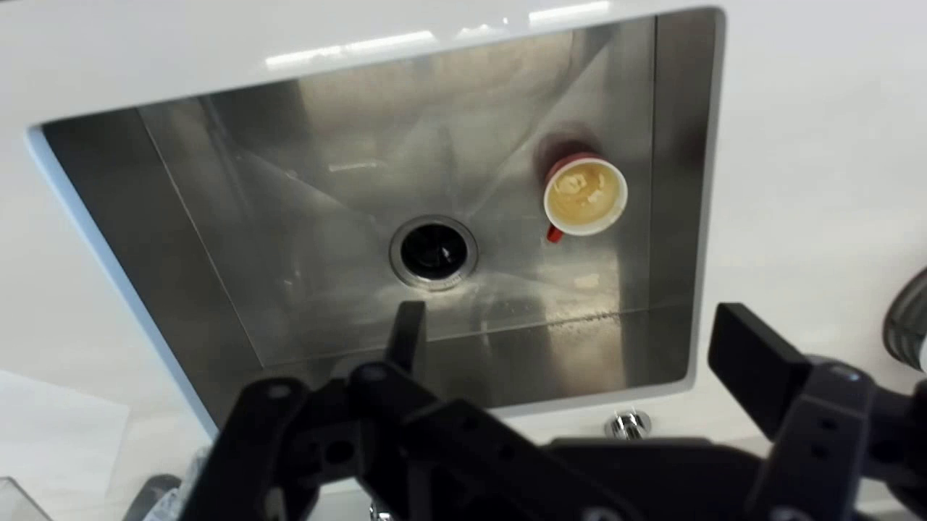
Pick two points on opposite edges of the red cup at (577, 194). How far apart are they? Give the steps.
True span ≈ 9.5 cm
Edge pixels: (543, 199), (628, 189)
Span in the image = √((628 − 543)² + (199 − 189)²) = 86 px
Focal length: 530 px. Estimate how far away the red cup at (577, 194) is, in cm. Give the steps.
Depth = focal length × true span / span in the image = 530 × 9.5 / 86 = 58.5 cm
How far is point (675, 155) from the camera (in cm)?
60.1
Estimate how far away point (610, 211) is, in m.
0.617
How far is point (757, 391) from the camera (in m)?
0.135
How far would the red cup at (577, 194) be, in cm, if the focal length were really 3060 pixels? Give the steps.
Depth = focal length × true span / span in the image = 3060 × 9.5 / 86 = 338.0 cm
